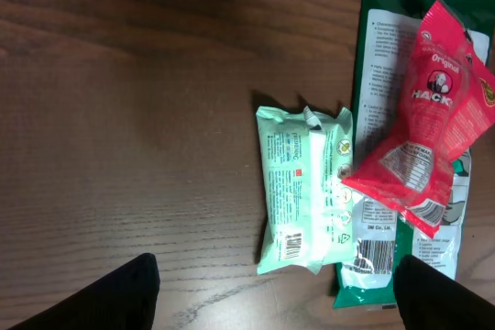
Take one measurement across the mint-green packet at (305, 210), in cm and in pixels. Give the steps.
Physical size ≈ 12.5 cm
Edges: (304, 111), (306, 266)
Size in the image = √((306 − 304)² + (266 − 111)²) = 155 px
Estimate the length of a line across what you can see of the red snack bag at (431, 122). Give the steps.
Physical size ≈ 14.4 cm
Edges: (386, 204), (472, 48)
Size in the image = √((472 − 386)² + (204 − 48)²) = 178 px
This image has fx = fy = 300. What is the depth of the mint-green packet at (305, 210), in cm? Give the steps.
Depth = focal length × physical size / size in the image = 300 × 12.5 / 155 = 24.2 cm
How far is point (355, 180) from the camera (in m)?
0.23
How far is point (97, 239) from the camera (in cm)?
21.3
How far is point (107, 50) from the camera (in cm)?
20.2
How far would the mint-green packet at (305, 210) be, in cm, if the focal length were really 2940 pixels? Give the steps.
Depth = focal length × physical size / size in the image = 2940 × 12.5 / 155 = 237.1 cm
